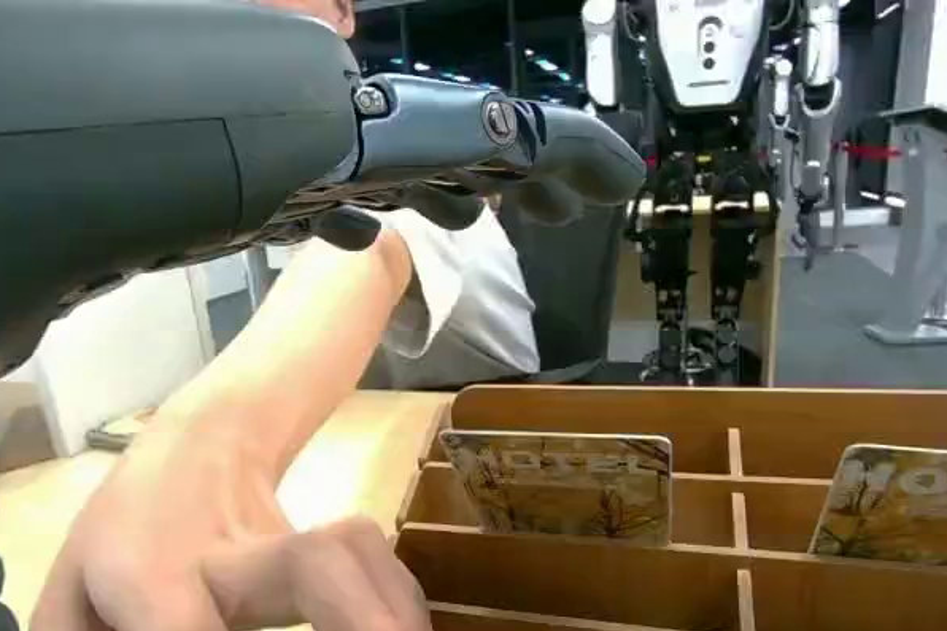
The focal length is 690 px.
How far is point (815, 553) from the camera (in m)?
0.159
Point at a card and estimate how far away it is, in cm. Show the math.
Pixel: (552, 483)
Edge pixels: (463, 484), (669, 490)
Apparent size = sqrt((669 - 463)^2 + (490 - 484)^2) = 206 px
Actual size: about 4.8 cm
Depth = focal length * actual size / apparent size = 690 * 4.8 / 206 = 16.1 cm
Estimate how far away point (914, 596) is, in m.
0.152
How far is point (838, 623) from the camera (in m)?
0.159
